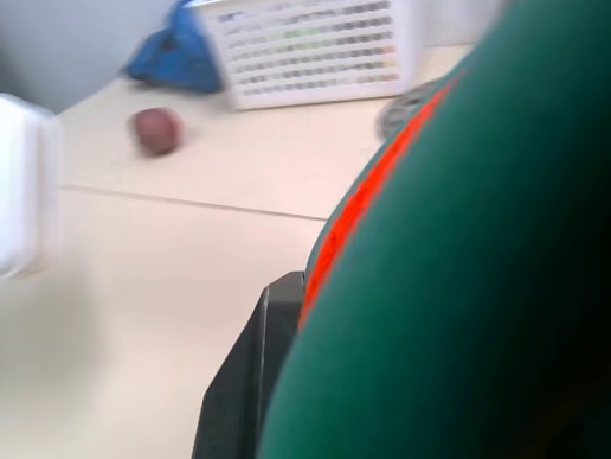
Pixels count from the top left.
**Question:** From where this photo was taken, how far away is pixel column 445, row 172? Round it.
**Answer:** The camera is 6 cm from pixel column 445, row 172.

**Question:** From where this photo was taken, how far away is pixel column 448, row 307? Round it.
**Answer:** The camera is 6 cm from pixel column 448, row 307.

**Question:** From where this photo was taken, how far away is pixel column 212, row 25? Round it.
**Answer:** The camera is 49 cm from pixel column 212, row 25.

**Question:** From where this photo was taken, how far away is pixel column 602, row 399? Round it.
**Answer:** The camera is 6 cm from pixel column 602, row 399.

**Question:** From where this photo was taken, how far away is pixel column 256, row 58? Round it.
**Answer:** The camera is 50 cm from pixel column 256, row 58.

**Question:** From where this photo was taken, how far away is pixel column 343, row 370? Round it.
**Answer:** The camera is 6 cm from pixel column 343, row 370.

